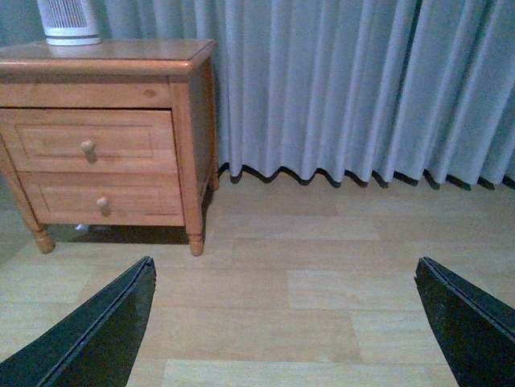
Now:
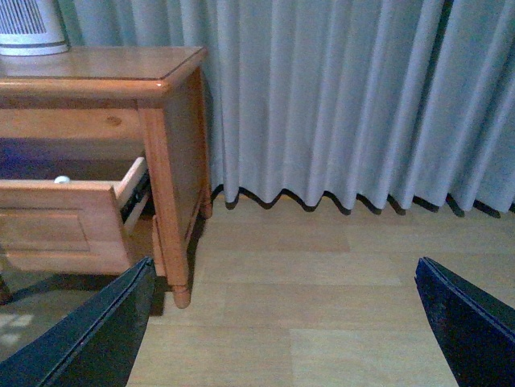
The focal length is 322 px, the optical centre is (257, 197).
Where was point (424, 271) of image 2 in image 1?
on the gripper
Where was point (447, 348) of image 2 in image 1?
on the gripper
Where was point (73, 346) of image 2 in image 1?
on the gripper
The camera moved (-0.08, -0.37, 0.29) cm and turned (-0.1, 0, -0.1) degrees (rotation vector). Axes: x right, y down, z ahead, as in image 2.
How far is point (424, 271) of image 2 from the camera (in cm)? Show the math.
Same point in image 1: it moves with the camera, so can't triangulate
Depth by eye ≈ 9.7 cm
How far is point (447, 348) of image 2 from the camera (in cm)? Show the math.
Same point in image 1: it moves with the camera, so can't triangulate
Depth by eye ≈ 8.6 cm
